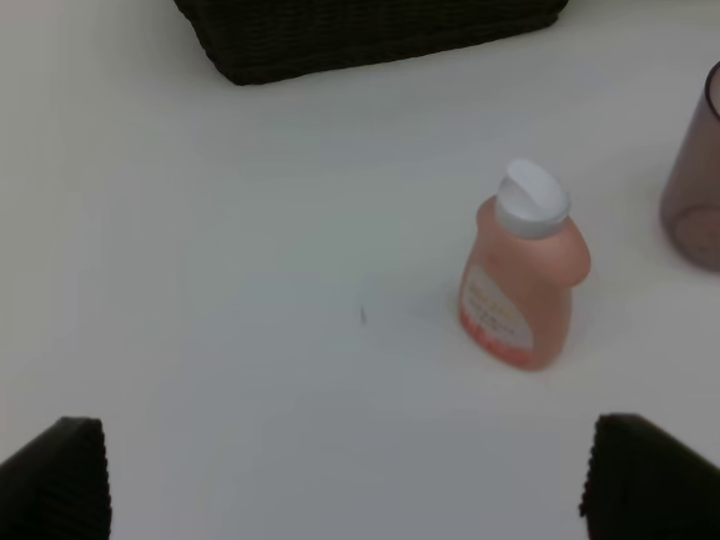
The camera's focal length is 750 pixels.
1. Which has less clearance from the photo's bottom edge, the cup or the bottle at 520,284?
[A] the bottle
[B] the cup
A
2. Which way, left or right, should a helper shove the cup, as seen by the camera, so the gap between it and the gripper shrinks?
[A] left
[B] right
A
3. Would pushing the bottle at 520,284 toward the gripper mean moving it rightward in the camera's view?
[A] yes
[B] no
B
4. If this picture were rotated 90 degrees counterclockwise, which of the cup or the bottle at 520,284 would be further left?
[A] the cup
[B] the bottle
A
5. Is the cup's pixel column index in the image higher than the bottle at 520,284's?
[A] yes
[B] no
A
